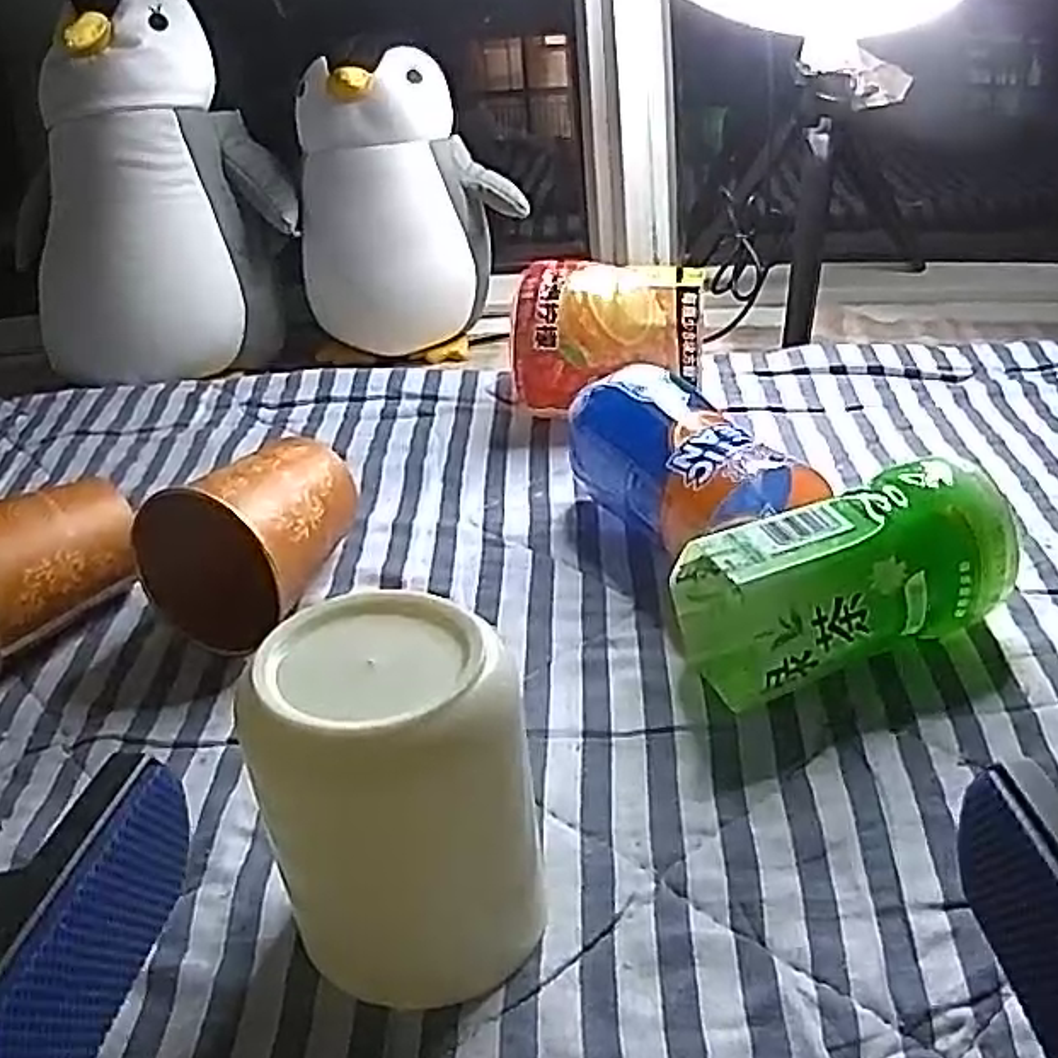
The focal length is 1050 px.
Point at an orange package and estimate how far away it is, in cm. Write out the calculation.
Location: (600, 319)
Edges: (510, 336), (697, 346)
Size in pixels = sqrt((697 - 510)^2 + (346 - 336)^2) = 187 px
Real size: about 9.5 cm
Distance = focal length * real size / size in pixels = 1050 * 9.5 / 187 = 53.3 cm
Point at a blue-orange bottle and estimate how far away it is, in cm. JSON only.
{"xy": [685, 472], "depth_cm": 39.9}
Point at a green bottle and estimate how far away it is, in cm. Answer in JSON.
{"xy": [839, 583], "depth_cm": 34.1}
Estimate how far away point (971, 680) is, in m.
0.360
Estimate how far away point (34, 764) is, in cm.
34.4
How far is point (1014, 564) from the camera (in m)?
0.361
